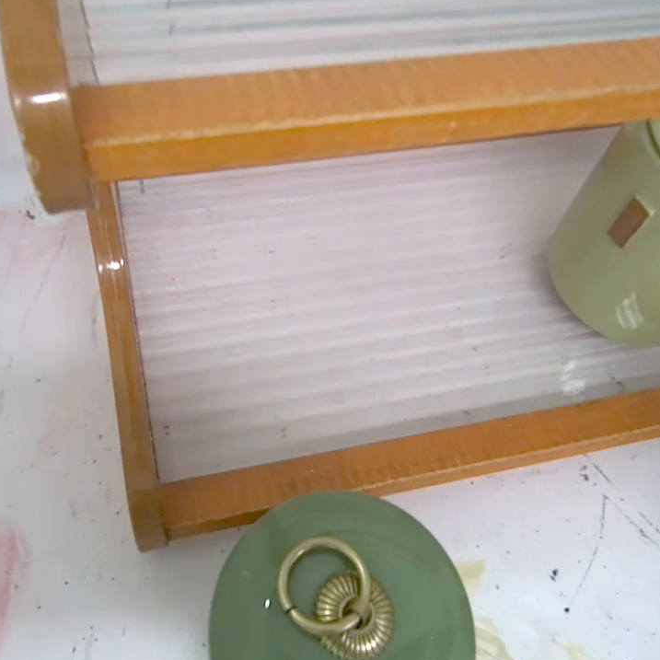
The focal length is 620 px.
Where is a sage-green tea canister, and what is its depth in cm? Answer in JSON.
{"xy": [338, 634], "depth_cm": 15.8}
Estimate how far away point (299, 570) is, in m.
0.167
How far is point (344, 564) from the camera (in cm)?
16.8
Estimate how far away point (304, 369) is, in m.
0.285
